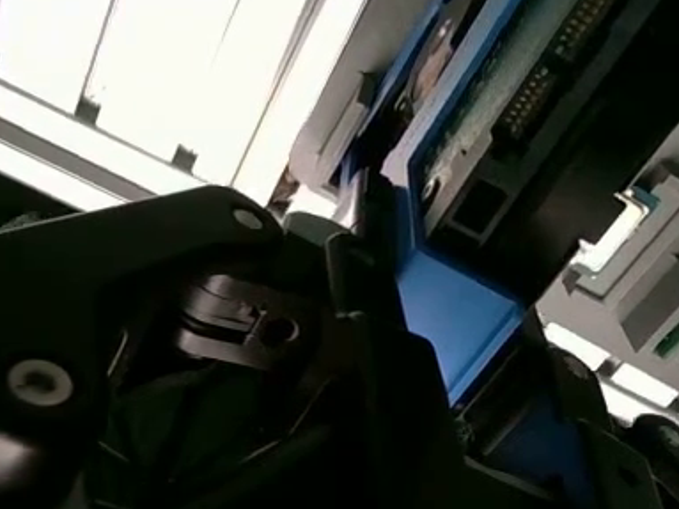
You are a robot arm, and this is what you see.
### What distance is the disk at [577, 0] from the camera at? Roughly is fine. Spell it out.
twelve centimetres

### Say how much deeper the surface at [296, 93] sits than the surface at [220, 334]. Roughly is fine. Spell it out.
fifteen centimetres

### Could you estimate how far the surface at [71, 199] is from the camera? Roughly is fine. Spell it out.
twenty-nine centimetres

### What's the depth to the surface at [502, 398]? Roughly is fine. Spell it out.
thirteen centimetres

